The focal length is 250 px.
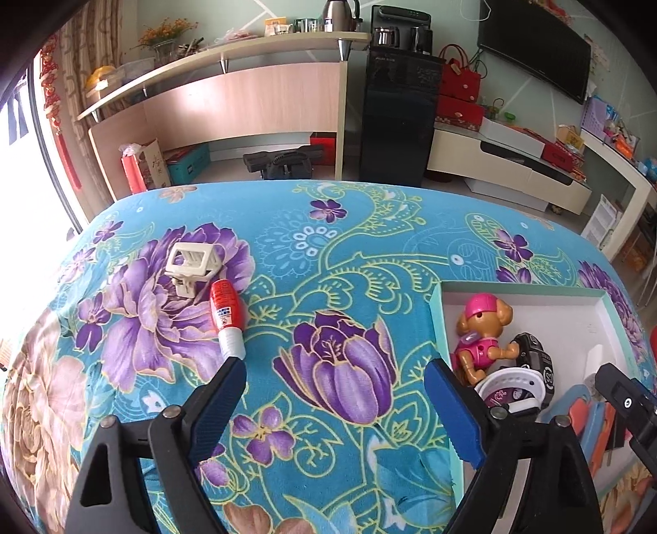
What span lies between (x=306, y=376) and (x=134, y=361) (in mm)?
157

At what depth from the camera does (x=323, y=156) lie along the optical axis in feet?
3.933

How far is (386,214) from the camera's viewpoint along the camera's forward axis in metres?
0.284

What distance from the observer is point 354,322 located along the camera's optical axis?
0.205 m

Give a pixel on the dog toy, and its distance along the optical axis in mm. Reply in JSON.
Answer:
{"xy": [483, 333], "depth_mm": 165}

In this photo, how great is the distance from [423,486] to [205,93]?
159.1cm

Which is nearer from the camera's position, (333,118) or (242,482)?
(242,482)

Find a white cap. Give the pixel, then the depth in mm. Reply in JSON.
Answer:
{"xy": [232, 344], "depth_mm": 169}

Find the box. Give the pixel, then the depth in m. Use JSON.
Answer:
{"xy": [439, 312], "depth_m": 0.177}

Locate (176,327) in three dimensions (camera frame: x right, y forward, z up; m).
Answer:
(-0.140, 0.193, -0.034)

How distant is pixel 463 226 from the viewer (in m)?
0.279

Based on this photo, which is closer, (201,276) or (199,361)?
(199,361)

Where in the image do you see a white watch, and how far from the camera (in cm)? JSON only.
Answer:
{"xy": [513, 390], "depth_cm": 14.6}

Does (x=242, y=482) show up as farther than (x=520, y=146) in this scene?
No

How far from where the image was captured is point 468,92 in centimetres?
87.5

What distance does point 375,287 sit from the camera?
0.736 ft

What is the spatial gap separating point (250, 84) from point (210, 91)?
230mm

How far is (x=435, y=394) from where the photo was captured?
95 mm

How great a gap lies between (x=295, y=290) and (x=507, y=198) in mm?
1546

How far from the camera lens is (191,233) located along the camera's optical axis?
0.885 feet

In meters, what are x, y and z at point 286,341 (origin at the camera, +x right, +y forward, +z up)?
(-0.037, 0.191, -0.040)
